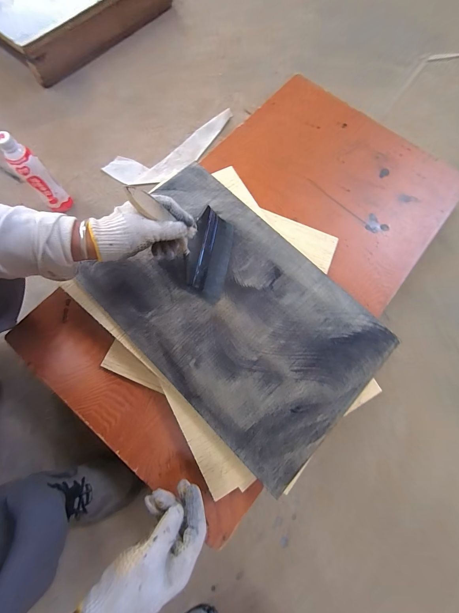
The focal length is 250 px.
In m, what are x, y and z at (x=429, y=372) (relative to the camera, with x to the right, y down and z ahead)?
(0.466, 0.153, 0.584)

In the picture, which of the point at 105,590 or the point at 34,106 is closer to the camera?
the point at 105,590

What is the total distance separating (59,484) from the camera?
44.8 centimetres

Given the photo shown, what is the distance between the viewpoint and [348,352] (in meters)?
0.47

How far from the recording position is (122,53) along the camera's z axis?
0.87 metres

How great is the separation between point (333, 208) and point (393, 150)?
0.810ft

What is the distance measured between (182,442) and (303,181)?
637mm

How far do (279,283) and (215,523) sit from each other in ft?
1.42

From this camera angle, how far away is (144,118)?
788 millimetres

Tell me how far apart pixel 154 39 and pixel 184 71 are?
0.689 ft

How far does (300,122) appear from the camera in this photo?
25.95 inches

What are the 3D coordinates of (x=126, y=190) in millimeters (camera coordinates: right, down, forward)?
(-142, -160, 346)

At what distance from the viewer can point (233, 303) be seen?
48.3cm

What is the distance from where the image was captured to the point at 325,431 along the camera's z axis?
16.79 inches

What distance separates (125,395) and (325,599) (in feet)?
1.81

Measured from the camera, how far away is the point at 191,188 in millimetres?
549

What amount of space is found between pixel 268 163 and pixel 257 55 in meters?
0.58

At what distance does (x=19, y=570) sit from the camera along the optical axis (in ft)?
0.90

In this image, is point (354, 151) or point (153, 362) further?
point (354, 151)

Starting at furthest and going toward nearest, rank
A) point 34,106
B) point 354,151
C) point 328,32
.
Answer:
1. point 328,32
2. point 34,106
3. point 354,151

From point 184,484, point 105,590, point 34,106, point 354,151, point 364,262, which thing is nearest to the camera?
point 105,590

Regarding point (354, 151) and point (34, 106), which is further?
point (34, 106)

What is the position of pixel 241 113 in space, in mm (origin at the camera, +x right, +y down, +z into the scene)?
(39, -623, 809)
